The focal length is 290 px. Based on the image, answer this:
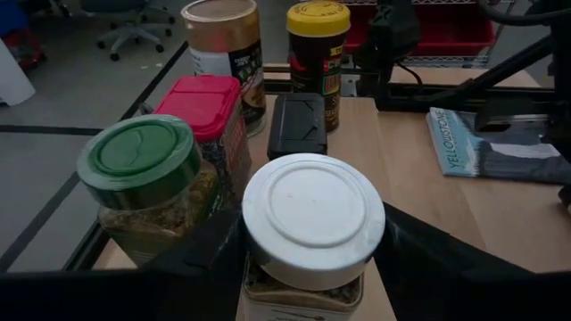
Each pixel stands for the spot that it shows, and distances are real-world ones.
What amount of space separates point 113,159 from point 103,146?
10 mm

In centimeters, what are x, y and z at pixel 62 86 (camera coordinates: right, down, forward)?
(-182.3, -62.4, 230.6)

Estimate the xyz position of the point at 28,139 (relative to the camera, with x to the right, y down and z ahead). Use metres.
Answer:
(-1.658, -0.152, 1.831)

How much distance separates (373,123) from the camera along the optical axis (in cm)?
29.2

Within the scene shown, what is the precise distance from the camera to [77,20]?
3.406 m

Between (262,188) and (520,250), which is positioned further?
(520,250)

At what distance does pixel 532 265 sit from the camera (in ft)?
1.082

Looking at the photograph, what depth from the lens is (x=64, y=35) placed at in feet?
10.077

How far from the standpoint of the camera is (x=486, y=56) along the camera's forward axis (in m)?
1.767

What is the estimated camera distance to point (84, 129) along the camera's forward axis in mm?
1879

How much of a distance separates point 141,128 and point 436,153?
1.499 ft

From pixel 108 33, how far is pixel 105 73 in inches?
29.51

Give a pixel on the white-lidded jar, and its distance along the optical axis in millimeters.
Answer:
(311,218), 85 millimeters

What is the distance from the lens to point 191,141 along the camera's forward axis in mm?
116

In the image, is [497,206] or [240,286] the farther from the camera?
[497,206]

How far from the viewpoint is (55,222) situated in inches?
54.09

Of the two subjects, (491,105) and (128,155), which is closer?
(128,155)

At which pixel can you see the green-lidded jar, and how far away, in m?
[146,182], 0.102 m

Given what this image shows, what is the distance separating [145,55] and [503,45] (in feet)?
9.656
